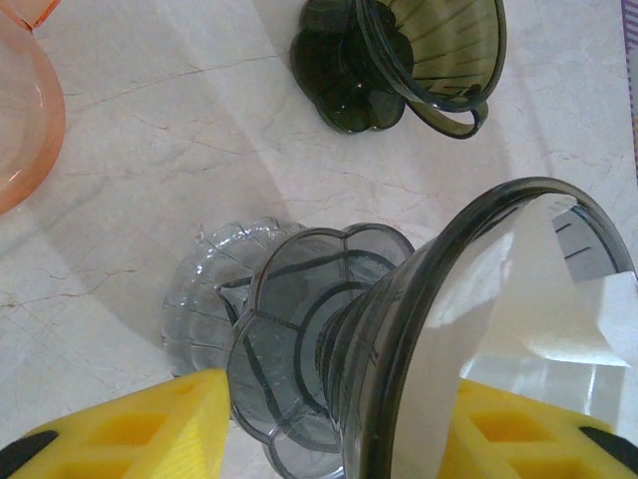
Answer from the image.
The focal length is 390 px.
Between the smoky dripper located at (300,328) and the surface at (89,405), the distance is 12.7 cm.
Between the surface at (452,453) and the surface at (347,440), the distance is 1.7 cm.
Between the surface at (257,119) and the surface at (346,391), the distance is 19.0 cm.
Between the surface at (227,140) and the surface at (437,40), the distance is 14.6 cm.
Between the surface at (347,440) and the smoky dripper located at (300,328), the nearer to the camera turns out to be the surface at (347,440).
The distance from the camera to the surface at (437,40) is 24.5 cm.
